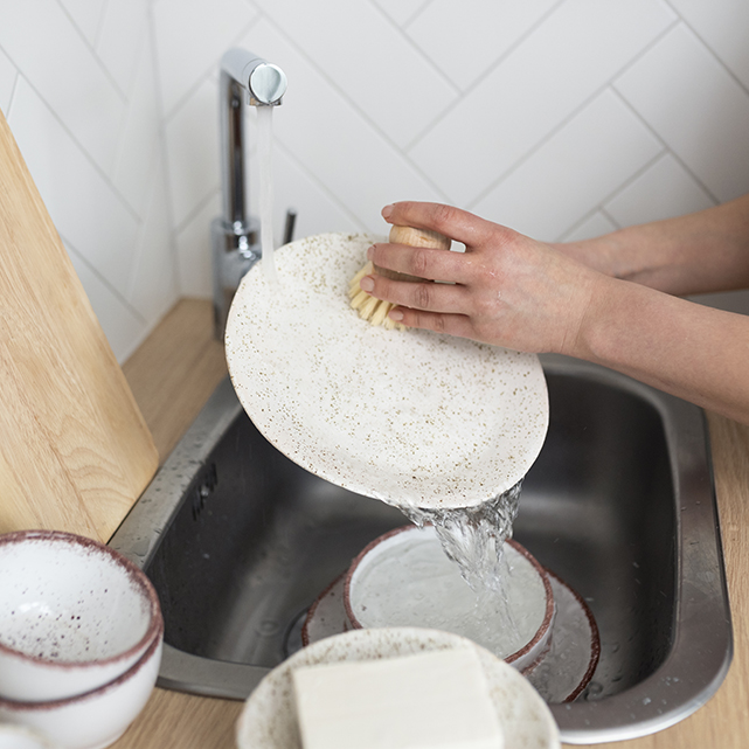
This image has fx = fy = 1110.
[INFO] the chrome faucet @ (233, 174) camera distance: 31 in
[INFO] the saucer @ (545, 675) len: 7 in
